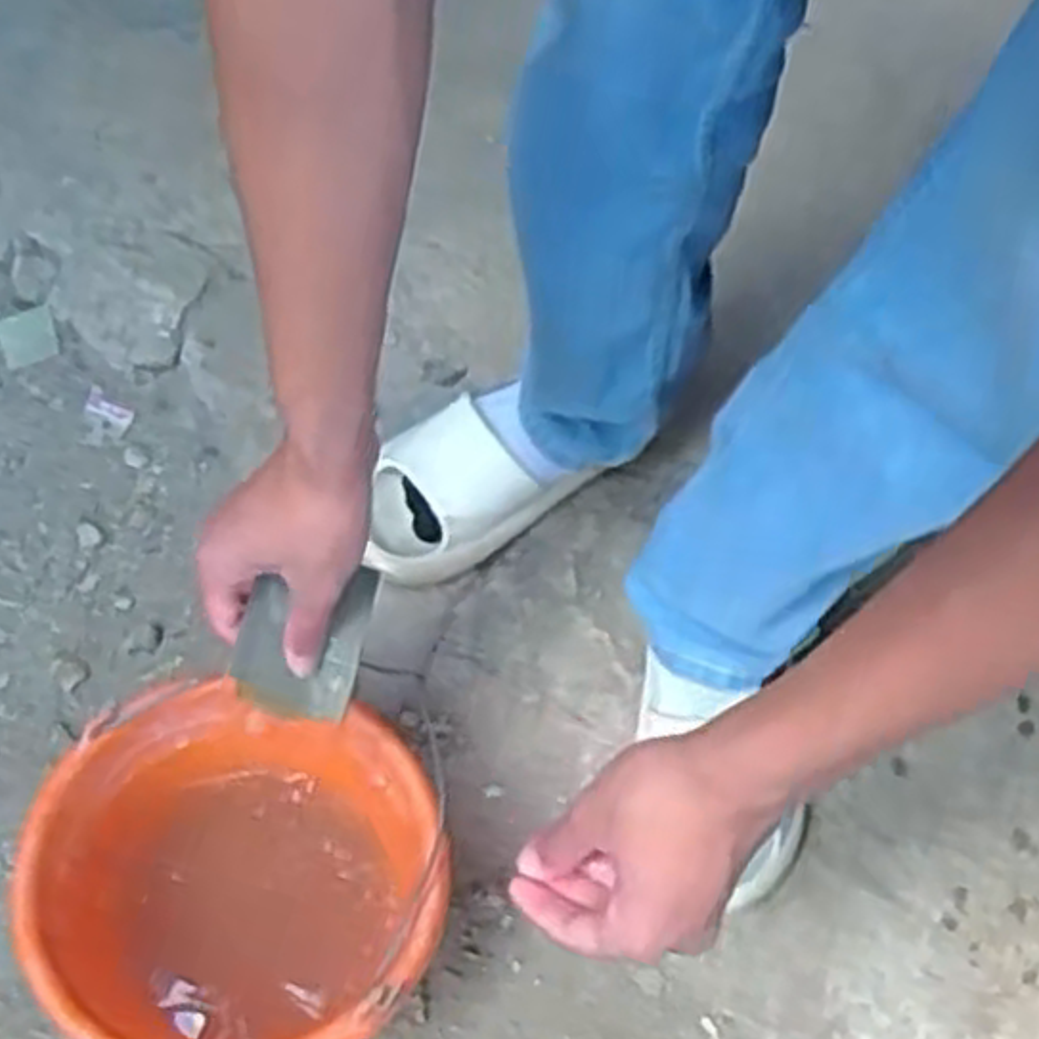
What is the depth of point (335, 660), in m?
0.70
